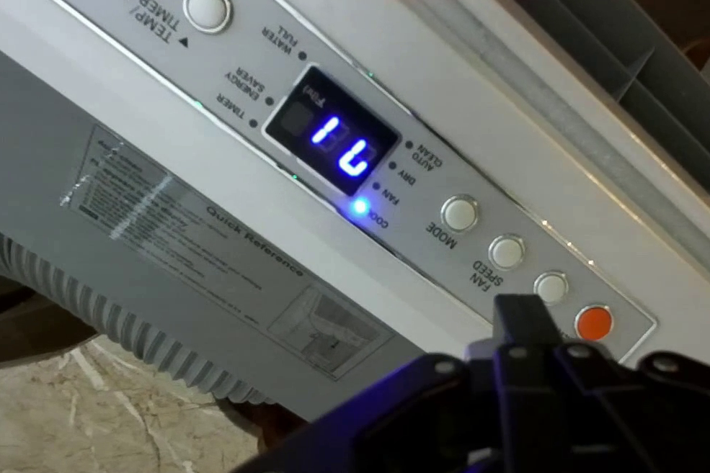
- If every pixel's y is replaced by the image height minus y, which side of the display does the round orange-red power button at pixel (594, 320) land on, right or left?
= right
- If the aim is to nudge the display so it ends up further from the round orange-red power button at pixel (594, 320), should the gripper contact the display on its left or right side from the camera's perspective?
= right
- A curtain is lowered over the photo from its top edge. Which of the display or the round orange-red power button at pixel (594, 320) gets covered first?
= the display
